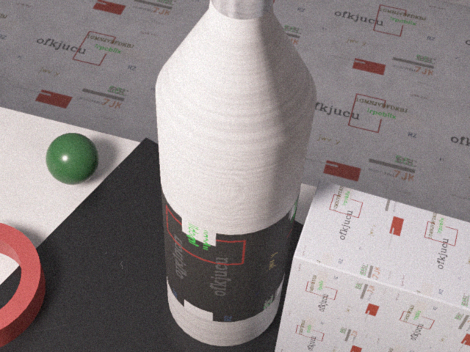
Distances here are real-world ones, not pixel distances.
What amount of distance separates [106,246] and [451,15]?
1.650 metres

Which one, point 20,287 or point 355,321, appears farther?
point 20,287

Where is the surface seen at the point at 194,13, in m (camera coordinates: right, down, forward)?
(-0.106, -0.431, 1.998)

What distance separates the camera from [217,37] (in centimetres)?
36.4

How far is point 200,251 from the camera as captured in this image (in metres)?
0.470

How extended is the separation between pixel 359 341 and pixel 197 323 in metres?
0.125

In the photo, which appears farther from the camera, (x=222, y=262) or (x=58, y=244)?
(x=58, y=244)

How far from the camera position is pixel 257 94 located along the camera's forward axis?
37.4cm

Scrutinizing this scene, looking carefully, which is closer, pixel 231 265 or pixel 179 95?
pixel 179 95

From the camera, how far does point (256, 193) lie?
0.418 m

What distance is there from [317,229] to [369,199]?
41 mm

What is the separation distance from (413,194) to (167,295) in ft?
3.808

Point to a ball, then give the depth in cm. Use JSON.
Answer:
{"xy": [72, 158], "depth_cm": 62.6}

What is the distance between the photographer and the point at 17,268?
0.603m

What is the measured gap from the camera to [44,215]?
0.638m

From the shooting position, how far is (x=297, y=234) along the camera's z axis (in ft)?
2.081

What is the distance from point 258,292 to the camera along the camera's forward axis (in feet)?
1.691

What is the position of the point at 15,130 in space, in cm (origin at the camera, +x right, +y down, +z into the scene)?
(-20.2, -4.2, 69.4)
